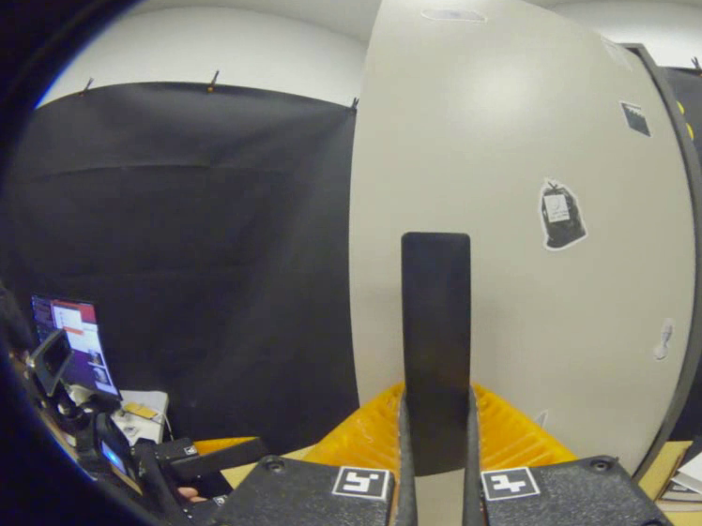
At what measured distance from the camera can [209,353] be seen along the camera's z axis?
527 mm

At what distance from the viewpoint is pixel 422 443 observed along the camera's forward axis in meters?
0.124

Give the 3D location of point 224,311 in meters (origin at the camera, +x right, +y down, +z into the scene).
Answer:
(-0.260, 0.104, 0.560)

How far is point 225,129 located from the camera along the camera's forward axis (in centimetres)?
56.1

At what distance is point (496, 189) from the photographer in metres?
0.170

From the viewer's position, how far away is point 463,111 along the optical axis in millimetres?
178

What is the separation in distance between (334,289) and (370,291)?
507mm

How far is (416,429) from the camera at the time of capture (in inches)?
4.92

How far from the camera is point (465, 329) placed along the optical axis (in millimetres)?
120

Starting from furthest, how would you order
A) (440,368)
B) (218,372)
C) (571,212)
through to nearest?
(218,372), (571,212), (440,368)

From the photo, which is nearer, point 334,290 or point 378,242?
point 378,242

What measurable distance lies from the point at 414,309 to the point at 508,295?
7.9 centimetres

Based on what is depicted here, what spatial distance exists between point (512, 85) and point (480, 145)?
0.255 feet

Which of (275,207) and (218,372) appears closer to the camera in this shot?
(218,372)

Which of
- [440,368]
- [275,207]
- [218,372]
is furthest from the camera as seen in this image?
[275,207]

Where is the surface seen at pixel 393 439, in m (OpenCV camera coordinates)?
(0.011, 0.076, 0.095)

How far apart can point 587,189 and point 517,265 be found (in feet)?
0.271

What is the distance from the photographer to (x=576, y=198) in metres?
0.153

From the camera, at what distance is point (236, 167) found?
1.844ft

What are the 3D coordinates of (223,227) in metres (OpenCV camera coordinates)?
(-0.264, -0.081, 0.570)

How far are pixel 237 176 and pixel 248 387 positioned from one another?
0.481 metres

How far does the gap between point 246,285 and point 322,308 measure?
0.583 feet

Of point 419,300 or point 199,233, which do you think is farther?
point 199,233
